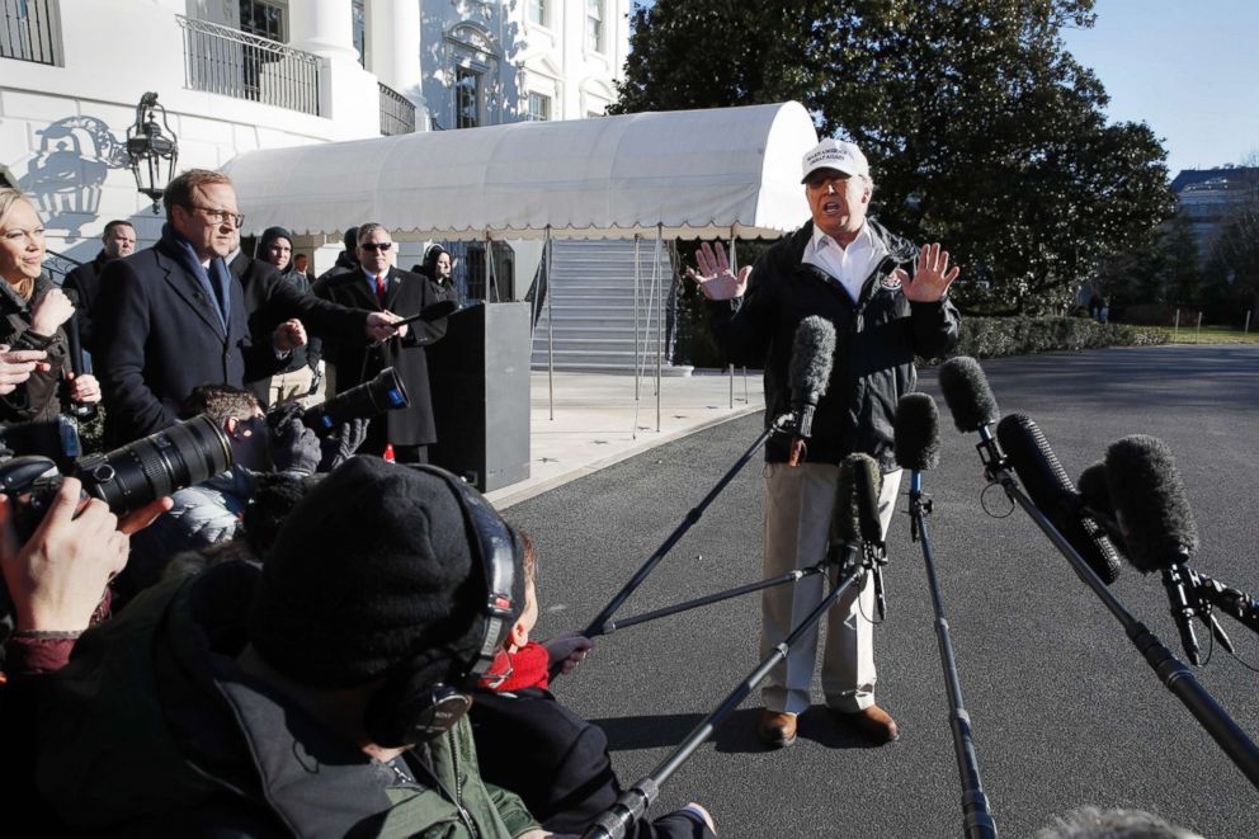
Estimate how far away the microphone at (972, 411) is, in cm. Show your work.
Edges: (947, 359), (995, 480)
Actual span across the view ≈ 33.7 cm
Apparent span = √((995 - 947)² + (480 - 359)²) = 130 px
Focal length ≈ 920 px
Distance from the camera = focal length × actual span / apparent span = 920 × 33.7 / 130 = 238.5 cm
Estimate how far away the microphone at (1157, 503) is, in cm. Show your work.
Edges: (1129, 435), (1166, 568)
Actual span across the view ≈ 24.2 cm
Apparent span = √((1166 - 1129)² + (568 - 435)²) = 138 px
Distance from the camera = focal length × actual span / apparent span = 920 × 24.2 / 138 = 161.3 cm
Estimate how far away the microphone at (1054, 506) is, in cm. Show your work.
Edges: (1004, 416), (1111, 583)
Actual span across the view ≈ 44.5 cm
Apparent span = √((1111 - 1004)² + (583 - 416)²) = 198 px
Distance from the camera = focal length × actual span / apparent span = 920 × 44.5 / 198 = 206.8 cm
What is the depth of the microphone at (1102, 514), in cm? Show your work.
Edges: (1097, 462), (1124, 556)
Actual span across the view ≈ 20.7 cm
Apparent span = √((1124 - 1097)² + (556 - 462)²) = 98 px
Distance from the camera = focal length × actual span / apparent span = 920 × 20.7 / 98 = 194.3 cm
